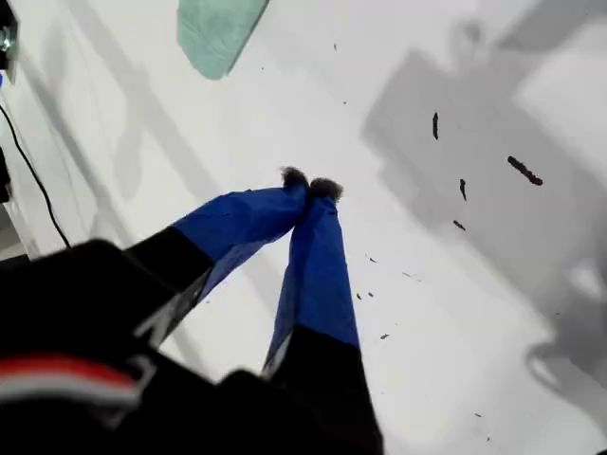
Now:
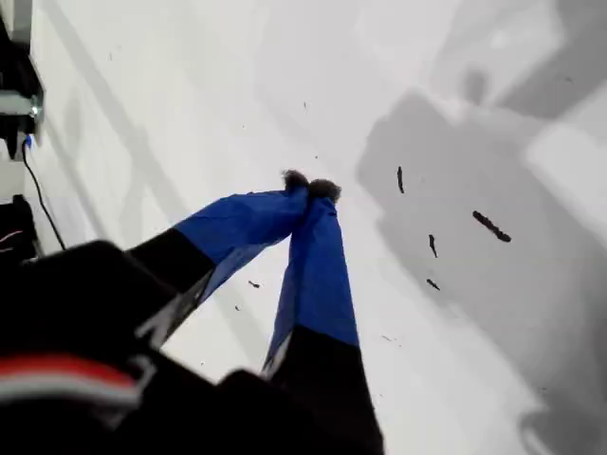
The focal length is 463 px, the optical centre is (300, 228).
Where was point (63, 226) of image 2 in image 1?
[41, 166]
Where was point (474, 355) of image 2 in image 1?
[494, 289]
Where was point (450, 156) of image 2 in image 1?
[487, 104]
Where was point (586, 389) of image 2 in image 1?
[598, 315]
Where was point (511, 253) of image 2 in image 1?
[541, 196]
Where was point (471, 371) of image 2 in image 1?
[490, 302]
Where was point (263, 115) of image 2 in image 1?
[288, 57]
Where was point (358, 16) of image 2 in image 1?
out of view
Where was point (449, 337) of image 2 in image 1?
[471, 274]
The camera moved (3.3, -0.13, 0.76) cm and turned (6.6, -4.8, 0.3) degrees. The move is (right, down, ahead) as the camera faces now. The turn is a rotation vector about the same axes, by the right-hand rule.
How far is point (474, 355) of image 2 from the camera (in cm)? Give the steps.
Same point in image 1: (494, 289)
Lens distortion: small
With the camera's turn undone = (494, 289) rotated by (-6.6, 4.8, -0.3) degrees = (547, 347)
Disparity in x = 547 - 474 = 73 px
Pixels from centre = 547 - 300 = 247 px
Depth = (focal length × move right - pixels from centre × move ahead) / disparity = (463 × 3.3 - 247 × 0.76) / 73 = (1527.9 - 187.72) / 73 = 1340.18 / 73 = 18.4 cm
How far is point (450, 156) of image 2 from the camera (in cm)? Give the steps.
Same point in image 1: (487, 104)
Lens distortion: small
With the camera's turn undone = (487, 104) rotated by (-6.6, 4.8, -0.3) degrees = (528, 155)
Disparity in x = 528 - 450 = 78 px
Pixels from centre = 528 - 300 = 228 px
Depth = (focal length × move right - pixels from centre × move ahead) / disparity = (463 × 3.3 - 228 × 0.76) / 78 = (1527.9 - 173.28) / 78 = 1354.62 / 78 = 17.4 cm
